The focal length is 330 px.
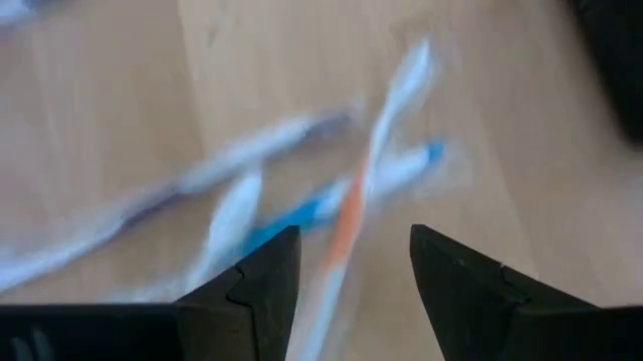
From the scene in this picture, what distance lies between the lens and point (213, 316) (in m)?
0.042

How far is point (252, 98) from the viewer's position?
155mm

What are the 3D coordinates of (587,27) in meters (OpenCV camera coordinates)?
(0.142, -0.083, 0.172)

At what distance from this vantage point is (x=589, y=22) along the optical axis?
0.557 feet

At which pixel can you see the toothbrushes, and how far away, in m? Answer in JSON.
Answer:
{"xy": [347, 205], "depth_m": 0.150}

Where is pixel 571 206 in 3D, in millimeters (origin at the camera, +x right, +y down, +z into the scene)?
(124, 12, 160)

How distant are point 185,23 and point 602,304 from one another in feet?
0.801

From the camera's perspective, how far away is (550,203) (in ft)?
0.524

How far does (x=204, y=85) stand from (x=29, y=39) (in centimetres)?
8.4

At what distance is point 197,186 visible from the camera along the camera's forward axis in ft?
0.477

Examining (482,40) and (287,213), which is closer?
(287,213)

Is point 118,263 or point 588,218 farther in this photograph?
point 588,218

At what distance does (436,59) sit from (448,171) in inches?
2.37

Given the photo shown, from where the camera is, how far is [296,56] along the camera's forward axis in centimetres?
16.2

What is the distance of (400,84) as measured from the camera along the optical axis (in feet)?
0.537

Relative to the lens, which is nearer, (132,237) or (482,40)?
(132,237)

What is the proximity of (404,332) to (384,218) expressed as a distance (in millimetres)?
51

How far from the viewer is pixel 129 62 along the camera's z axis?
0.153 m
